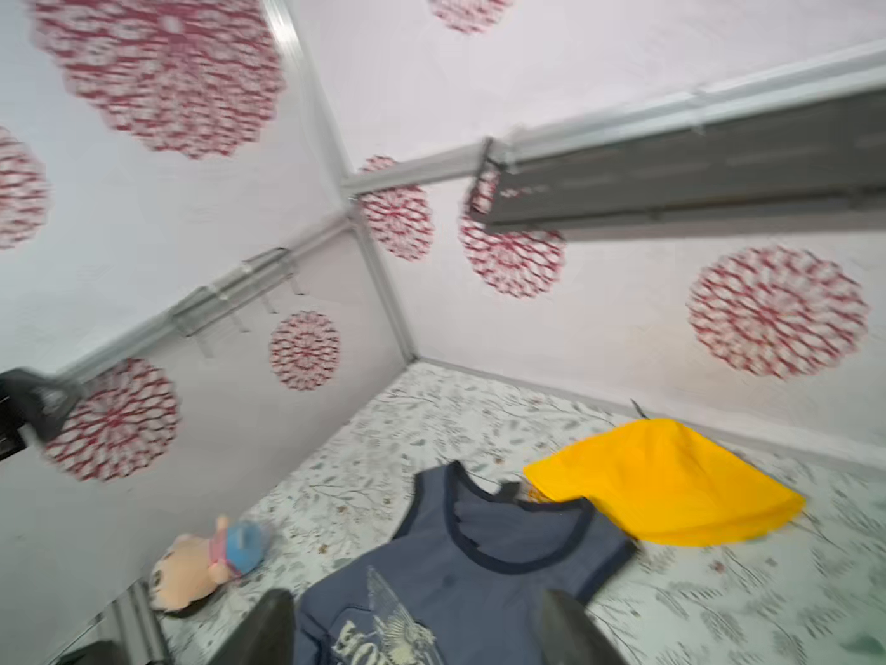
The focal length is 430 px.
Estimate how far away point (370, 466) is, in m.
0.840
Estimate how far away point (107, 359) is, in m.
0.707
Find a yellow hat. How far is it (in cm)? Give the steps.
Pixel: (677, 490)
Edge pixels: (640, 538), (689, 429)
Size in the image = √((689 − 640)² + (538 − 429)²) = 120 px
Real size ≈ 16.6 cm
Depth = focal length × real size ÷ size in the image = 430 × 16.6 ÷ 120 = 59.5 cm
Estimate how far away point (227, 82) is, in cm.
77.0
